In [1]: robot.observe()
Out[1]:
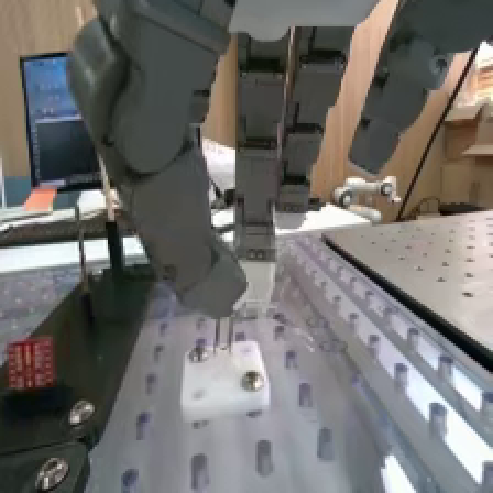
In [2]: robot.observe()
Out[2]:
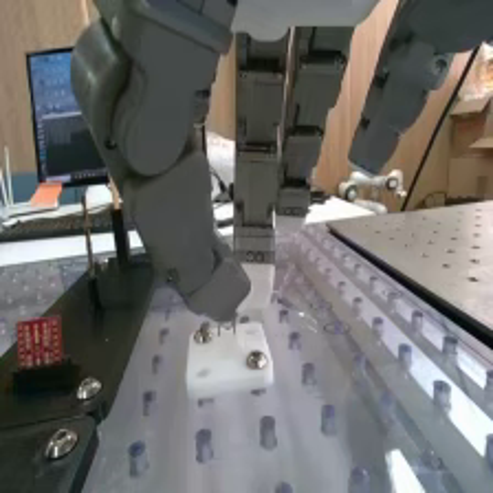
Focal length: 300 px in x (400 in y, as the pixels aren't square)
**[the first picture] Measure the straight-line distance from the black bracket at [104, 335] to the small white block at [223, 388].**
0.092 meters.

